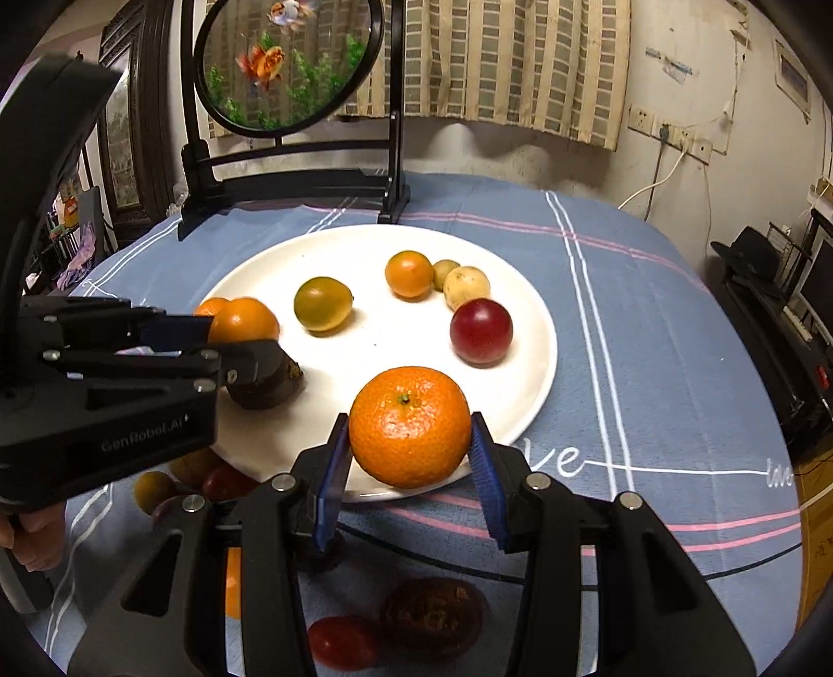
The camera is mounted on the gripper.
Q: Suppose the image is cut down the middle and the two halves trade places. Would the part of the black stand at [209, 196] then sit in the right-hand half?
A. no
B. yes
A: B
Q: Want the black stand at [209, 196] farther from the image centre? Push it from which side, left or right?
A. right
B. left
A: A
